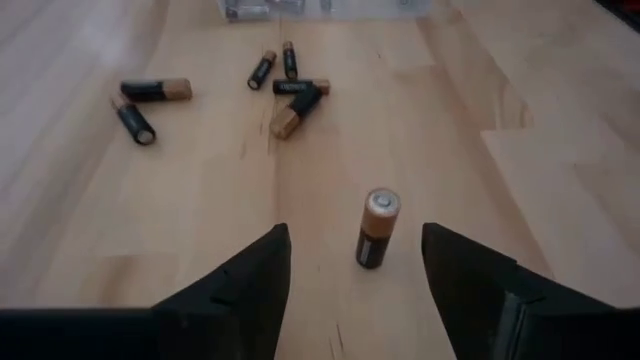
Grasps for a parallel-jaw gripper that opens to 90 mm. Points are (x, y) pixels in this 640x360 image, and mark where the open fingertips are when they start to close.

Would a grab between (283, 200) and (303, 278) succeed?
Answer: No

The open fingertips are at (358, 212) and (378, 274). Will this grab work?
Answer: Yes

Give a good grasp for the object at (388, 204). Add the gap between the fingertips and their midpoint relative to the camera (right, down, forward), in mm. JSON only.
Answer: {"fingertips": [[335, 230], [411, 251]], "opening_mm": 36, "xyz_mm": [23, 27, 149]}

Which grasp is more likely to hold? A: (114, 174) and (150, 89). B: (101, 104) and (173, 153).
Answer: B

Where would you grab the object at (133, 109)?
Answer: [[111, 137], [160, 114]]

